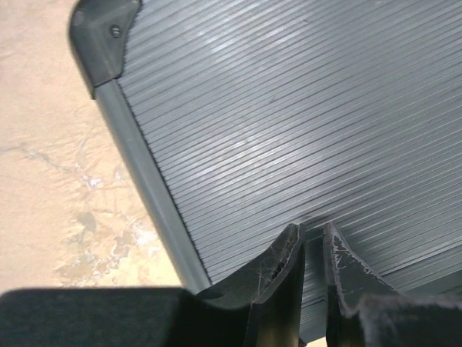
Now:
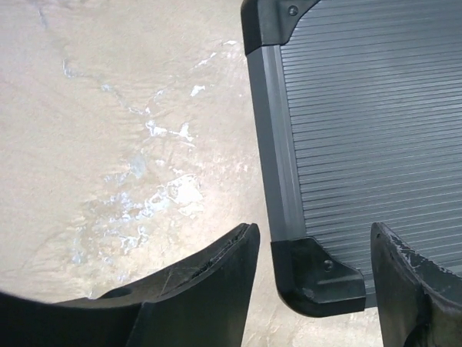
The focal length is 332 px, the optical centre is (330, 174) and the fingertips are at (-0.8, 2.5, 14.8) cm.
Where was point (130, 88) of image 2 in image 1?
[53, 148]
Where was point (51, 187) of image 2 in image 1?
[24, 263]
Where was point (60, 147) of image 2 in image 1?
[16, 224]
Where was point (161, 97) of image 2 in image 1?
[84, 148]
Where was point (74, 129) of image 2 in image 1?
[21, 204]
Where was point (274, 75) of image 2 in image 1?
[122, 117]
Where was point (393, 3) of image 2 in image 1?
out of view
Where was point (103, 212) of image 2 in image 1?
[75, 275]
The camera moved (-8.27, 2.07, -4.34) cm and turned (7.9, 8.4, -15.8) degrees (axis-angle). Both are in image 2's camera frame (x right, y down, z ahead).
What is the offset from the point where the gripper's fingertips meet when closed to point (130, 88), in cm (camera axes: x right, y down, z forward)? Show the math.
Same point in image 1: (53, 148)
Lens distortion: small
Without the rotation = (53, 148) rotated by (-7.9, -8.4, 15.8) degrees = (-20, 102)
Shift in x = -20 - 130 = -150 px
Pixels from centre = -20 - 330 = -350 px
Depth = (focal length × move right - pixels from centre × move ahead) / shift = (332 × (-8.27) - (-350) × (-4.34)) / (-150) = (-2745.64 - 1519) / (-150) = -4264.64 / (-150) = 28.4 cm
Right of the camera ≈ -17.4 cm
Down from the camera ≈ -7.5 cm
Offset = (right, down, depth) - fingertips = (-17.4, -7.5, 28.4) - (-0.8, 2.5, 14.8) = (-16.6, -10.0, 13.6) cm
Between the fingers? no
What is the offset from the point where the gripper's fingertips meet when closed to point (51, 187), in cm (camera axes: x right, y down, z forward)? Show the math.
Same point in image 1: (24, 263)
Lens distortion: small
Without the rotation = (24, 263) rotated by (-7.9, -8.4, 15.8) degrees = (-118, 219)
Shift in x = -118 - 51 = -169 px
Pixels from centre = -118 - 330 = -448 px
Depth = (focal length × move right - pixels from centre × move ahead) / shift = (332 × (-8.27) - (-448) × (-4.34)) / (-169) = (-2745.64 - 1944.32) / (-169) = -4689.96 / (-169) = 27.8 cm
Right of the camera ≈ -23.8 cm
Down from the camera ≈ 1.1 cm
Offset = (right, down, depth) - fingertips = (-23.8, 1.1, 27.8) - (-0.8, 2.5, 14.8) = (-23.0, -1.4, 13.0) cm
Between the fingers? no
